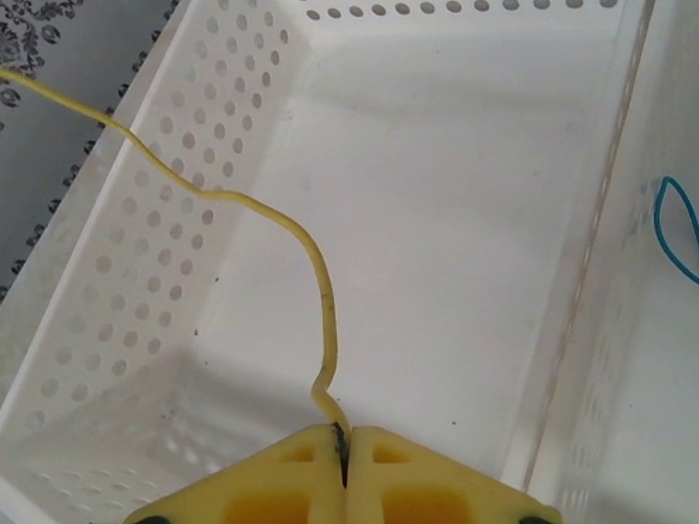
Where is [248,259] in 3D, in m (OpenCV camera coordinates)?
(-0.056, -0.001, 0.309)

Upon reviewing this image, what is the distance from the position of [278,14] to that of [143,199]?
137mm

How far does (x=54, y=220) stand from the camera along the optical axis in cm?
40.8

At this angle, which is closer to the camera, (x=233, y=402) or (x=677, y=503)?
(x=677, y=503)

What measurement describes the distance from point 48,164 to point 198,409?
292 mm

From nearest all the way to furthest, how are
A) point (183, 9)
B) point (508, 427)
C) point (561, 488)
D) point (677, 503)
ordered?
point (561, 488)
point (677, 503)
point (508, 427)
point (183, 9)

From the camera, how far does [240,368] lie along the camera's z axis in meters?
0.287

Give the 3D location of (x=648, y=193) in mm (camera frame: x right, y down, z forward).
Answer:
(107, -24, 197)

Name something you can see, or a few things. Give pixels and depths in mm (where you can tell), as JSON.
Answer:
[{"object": "blue cable", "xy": [696, 276]}, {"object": "yellow cable", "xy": [247, 202]}, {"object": "white basket", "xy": [161, 255], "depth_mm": 283}]

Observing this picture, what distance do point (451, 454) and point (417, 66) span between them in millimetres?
197

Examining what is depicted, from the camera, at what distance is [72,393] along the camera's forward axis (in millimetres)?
255

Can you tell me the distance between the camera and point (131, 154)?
259mm

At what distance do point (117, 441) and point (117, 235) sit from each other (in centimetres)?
10.5

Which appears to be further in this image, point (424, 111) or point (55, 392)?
point (424, 111)

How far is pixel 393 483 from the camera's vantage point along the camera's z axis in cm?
7.2

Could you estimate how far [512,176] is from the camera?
25.4cm

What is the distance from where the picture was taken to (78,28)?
0.442 meters

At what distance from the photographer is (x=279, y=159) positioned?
32.4cm
